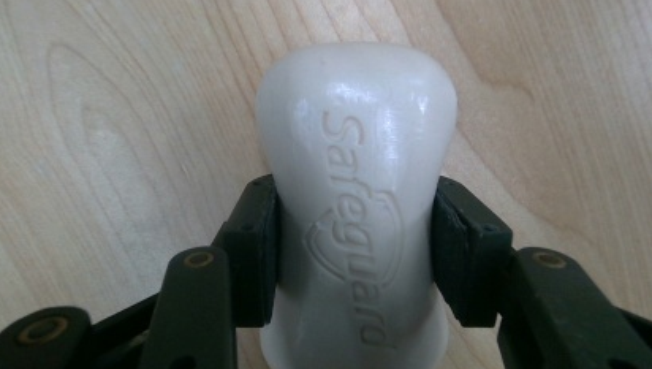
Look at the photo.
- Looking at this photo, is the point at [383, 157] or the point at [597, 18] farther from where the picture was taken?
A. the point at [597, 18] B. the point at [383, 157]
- A.
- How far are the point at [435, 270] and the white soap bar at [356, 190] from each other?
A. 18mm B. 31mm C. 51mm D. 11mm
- B.
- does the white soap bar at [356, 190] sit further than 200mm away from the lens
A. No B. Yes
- A.
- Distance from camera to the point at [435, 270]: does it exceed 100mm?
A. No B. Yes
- A.
